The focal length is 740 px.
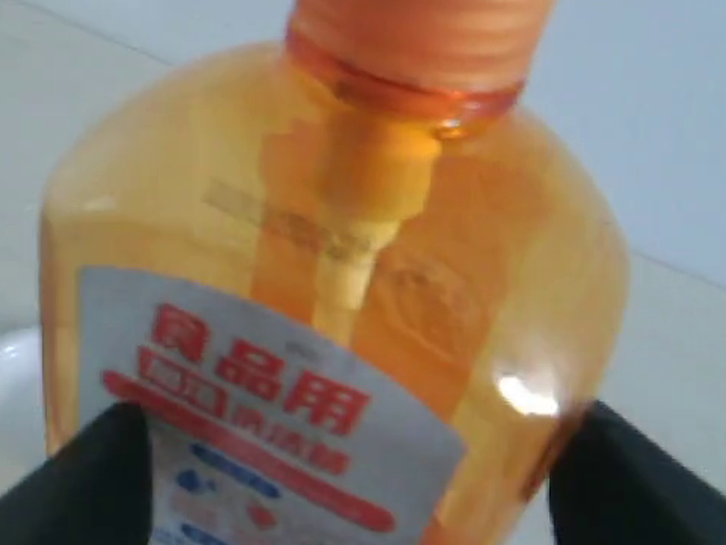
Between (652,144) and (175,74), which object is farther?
(175,74)

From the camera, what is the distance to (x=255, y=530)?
0.121 meters

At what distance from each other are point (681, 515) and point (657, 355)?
0.367 m

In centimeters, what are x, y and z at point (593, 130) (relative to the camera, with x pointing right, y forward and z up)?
(14.4, 46.5, 8.9)

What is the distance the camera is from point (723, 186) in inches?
17.92

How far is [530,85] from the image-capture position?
0.462 m

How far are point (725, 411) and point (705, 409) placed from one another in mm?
12

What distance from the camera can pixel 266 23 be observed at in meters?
0.511

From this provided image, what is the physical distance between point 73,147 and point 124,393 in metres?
0.381

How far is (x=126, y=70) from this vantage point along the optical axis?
1.787 ft

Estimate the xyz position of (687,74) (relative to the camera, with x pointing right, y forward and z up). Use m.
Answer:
(0.184, 0.425, 0.112)

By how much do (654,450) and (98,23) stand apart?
0.566m

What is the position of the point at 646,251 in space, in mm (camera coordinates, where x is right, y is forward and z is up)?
(189, 500, 14)

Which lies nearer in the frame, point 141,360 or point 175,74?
point 141,360

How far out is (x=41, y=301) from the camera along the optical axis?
0.349m

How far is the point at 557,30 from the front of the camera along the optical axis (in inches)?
17.22

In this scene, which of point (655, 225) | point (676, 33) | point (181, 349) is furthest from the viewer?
point (655, 225)

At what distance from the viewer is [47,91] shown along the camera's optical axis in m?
0.499

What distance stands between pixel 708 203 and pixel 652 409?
15.0cm

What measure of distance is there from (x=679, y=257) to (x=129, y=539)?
18.01 inches

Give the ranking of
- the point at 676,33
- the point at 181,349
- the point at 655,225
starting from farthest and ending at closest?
the point at 655,225 → the point at 676,33 → the point at 181,349

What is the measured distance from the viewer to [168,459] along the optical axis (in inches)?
4.67

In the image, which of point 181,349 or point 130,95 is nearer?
point 181,349
